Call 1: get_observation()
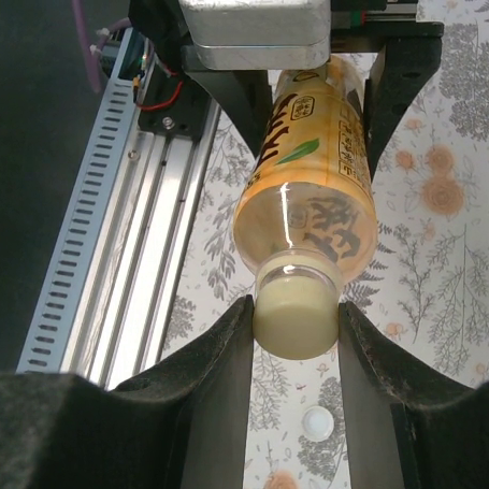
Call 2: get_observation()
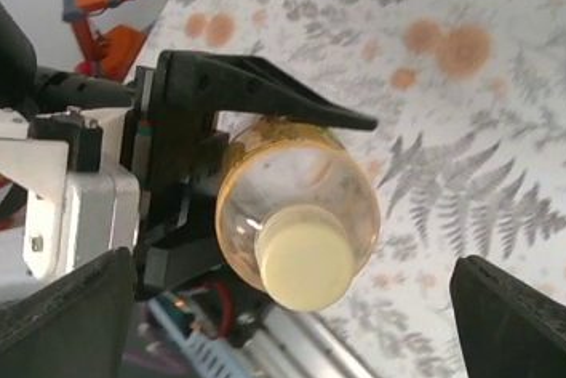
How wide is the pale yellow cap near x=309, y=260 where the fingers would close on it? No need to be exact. 29 mm or so.
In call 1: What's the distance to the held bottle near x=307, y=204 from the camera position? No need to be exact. Approximately 158 mm.
